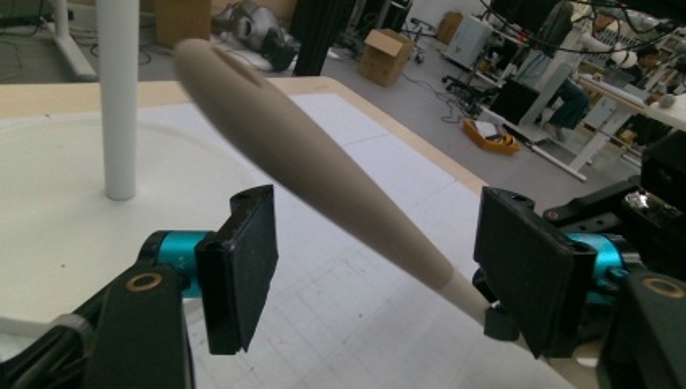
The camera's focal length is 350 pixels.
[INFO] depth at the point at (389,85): 3.01 m
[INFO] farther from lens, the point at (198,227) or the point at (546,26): The point at (546,26)
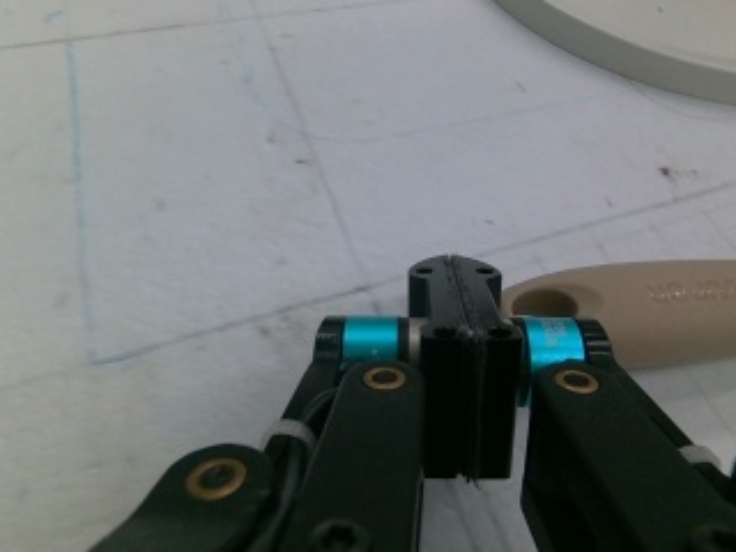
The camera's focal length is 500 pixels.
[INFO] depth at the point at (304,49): 0.18 m
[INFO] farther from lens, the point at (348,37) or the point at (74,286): The point at (348,37)
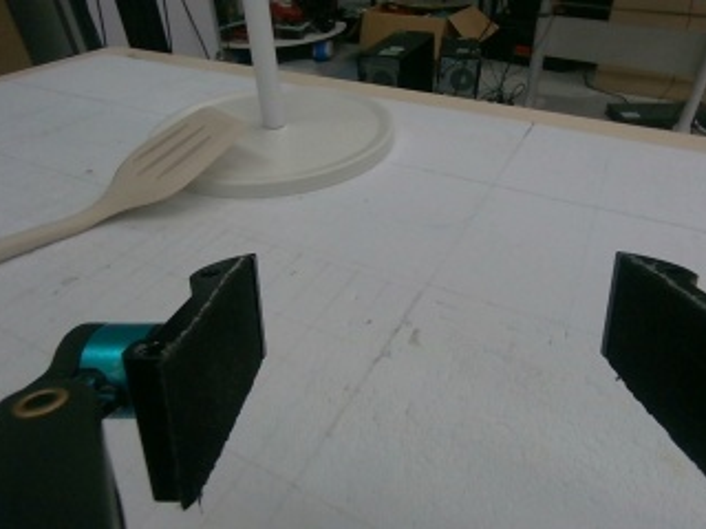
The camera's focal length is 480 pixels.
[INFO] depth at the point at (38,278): 0.29 m
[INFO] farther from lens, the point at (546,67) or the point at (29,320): The point at (546,67)
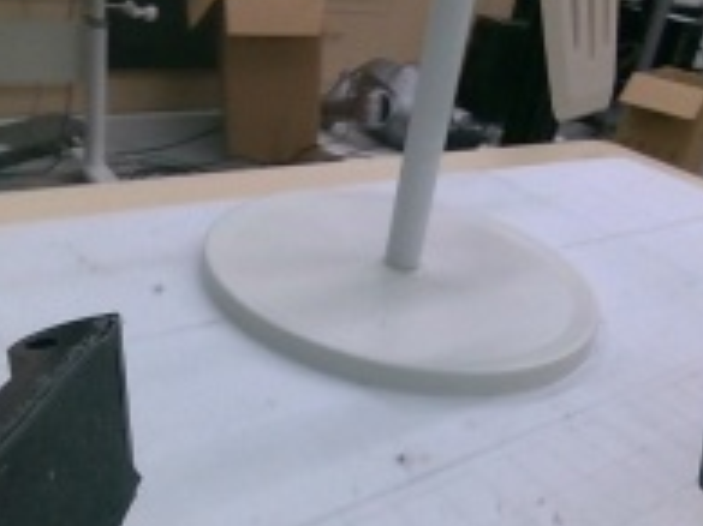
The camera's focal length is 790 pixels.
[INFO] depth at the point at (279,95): 2.37 m
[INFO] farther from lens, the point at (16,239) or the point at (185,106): The point at (185,106)
